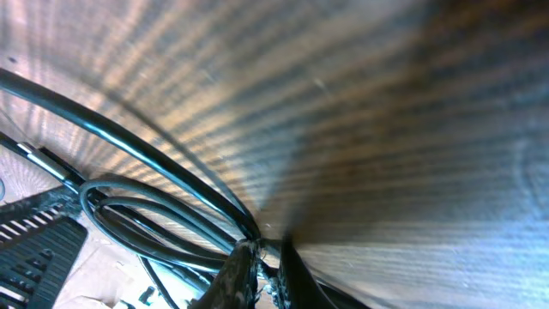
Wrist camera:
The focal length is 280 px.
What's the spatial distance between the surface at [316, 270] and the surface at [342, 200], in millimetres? Straight line: 50 mm.
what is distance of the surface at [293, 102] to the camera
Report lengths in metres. Approximately 0.047 m.
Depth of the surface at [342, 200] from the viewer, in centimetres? Roughly 6.1 cm from the viewpoint.
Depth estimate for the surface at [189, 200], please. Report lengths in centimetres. Maybe 10.4 cm.
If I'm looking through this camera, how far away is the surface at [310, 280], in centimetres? 6.6 cm or so.
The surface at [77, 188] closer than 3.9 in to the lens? No.
